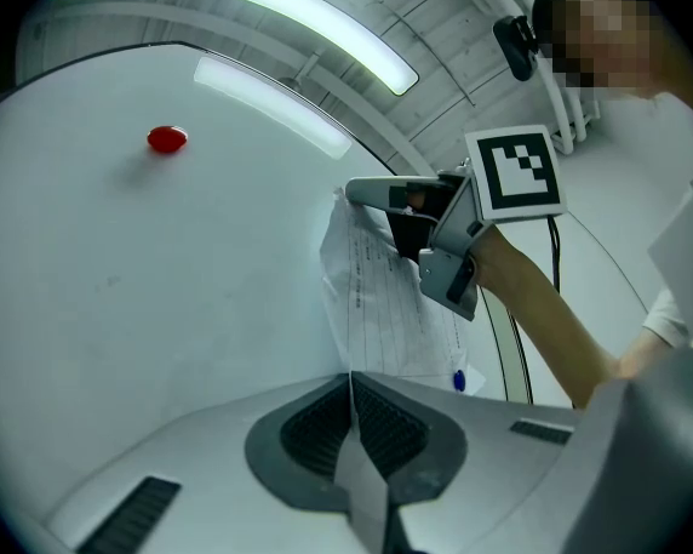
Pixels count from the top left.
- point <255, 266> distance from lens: 107 millimetres
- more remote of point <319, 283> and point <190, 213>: Point <319, 283>
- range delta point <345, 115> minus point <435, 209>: 1054 millimetres
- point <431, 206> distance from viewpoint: 142 millimetres
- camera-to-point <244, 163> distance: 134 millimetres
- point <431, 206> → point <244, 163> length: 168 millimetres
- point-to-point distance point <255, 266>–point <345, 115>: 1691 millimetres
